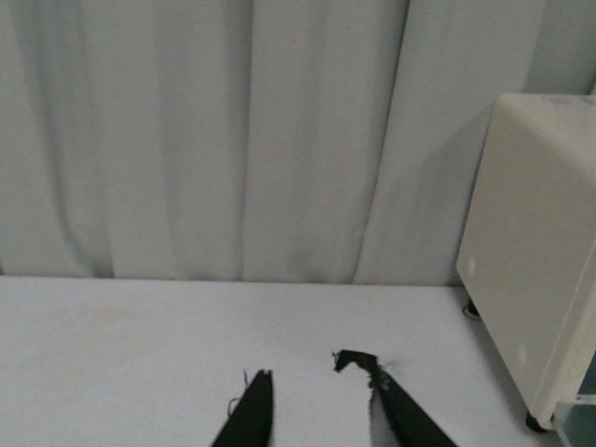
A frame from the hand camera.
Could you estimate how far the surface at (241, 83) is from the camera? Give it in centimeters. 46.9
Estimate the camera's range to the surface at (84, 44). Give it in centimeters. 44.8
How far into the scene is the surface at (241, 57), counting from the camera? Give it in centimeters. 45.9
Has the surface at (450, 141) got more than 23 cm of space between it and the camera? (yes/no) yes
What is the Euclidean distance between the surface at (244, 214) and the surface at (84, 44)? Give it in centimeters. 19.8
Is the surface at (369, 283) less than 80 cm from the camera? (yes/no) yes
